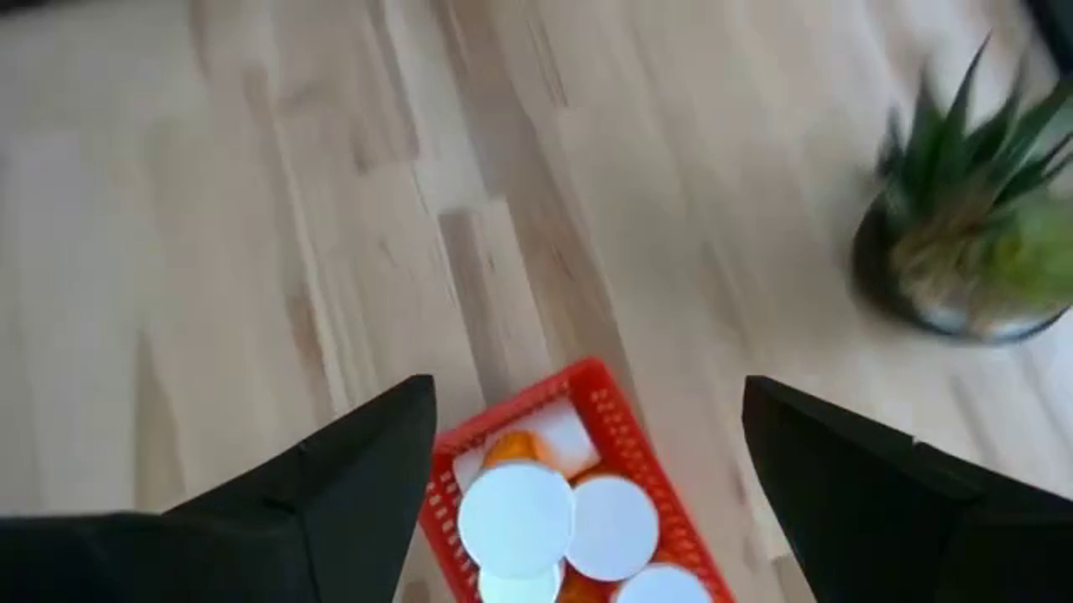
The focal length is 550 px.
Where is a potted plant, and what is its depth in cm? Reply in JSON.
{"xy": [963, 243], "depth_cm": 24.3}
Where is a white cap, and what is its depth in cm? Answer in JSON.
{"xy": [515, 513], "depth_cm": 20.8}
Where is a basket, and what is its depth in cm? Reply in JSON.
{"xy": [582, 382], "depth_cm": 27.7}
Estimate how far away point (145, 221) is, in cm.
34.6
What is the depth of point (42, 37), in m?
0.371
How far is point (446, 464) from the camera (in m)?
0.278
